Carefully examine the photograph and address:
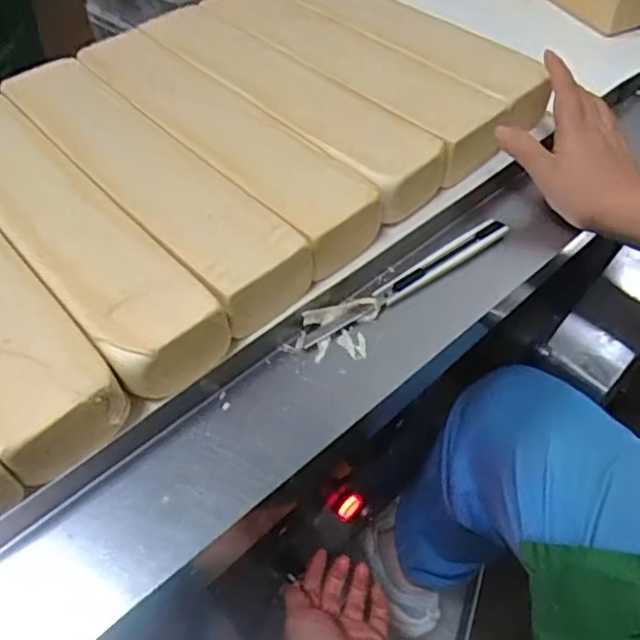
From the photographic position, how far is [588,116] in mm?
502

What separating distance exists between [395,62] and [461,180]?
0.136 meters

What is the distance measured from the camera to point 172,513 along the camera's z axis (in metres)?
0.365

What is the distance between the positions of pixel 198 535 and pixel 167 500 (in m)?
0.030

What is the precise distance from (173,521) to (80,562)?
0.055m

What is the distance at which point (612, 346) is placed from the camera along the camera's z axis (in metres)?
0.608

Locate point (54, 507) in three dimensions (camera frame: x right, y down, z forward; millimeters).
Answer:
(-158, 111, 364)

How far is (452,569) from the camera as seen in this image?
798mm

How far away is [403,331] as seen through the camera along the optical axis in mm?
437

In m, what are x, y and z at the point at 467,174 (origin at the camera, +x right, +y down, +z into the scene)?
(0.128, -0.126, 0.532)

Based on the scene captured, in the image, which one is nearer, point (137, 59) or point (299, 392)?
point (299, 392)

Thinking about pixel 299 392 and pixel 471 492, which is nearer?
pixel 299 392

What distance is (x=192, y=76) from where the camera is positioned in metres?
0.569

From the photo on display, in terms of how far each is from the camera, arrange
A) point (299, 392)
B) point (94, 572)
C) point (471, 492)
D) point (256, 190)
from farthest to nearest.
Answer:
point (471, 492)
point (256, 190)
point (299, 392)
point (94, 572)

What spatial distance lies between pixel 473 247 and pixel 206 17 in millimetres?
393

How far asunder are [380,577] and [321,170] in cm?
67.4

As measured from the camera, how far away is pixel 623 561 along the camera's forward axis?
478mm

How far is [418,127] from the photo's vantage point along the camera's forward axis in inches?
20.24

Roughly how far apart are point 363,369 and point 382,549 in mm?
604

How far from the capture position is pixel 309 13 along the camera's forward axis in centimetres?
61.8

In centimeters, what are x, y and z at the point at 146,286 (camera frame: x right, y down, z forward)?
(-11.5, -2.2, 40.8)

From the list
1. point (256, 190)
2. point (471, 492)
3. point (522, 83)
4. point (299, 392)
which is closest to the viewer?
point (299, 392)
